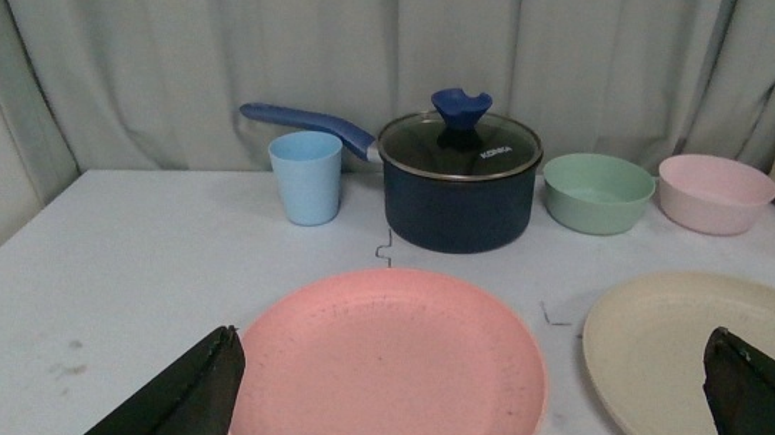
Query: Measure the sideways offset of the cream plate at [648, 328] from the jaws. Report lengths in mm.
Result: right: 191
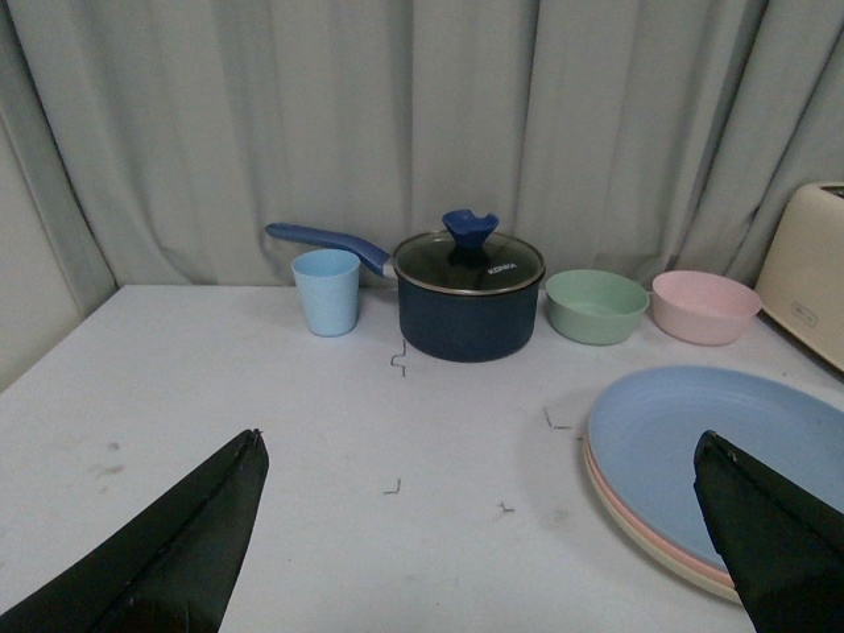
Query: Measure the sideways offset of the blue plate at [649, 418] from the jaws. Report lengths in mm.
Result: right: 201
